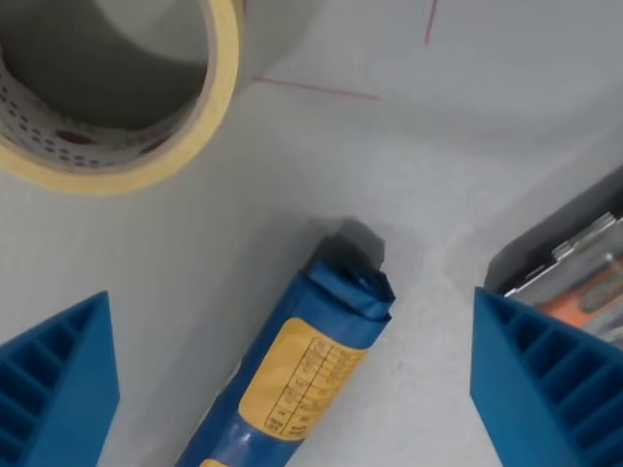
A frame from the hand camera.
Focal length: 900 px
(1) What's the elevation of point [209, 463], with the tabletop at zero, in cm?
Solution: ~2.7 centimetres
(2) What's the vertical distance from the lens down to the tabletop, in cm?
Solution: ~32.3 centimetres
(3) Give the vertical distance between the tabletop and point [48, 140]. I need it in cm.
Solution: ~3.0 centimetres
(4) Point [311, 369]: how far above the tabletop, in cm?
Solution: ~2.9 centimetres
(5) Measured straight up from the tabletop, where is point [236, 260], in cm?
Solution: ~0.0 centimetres
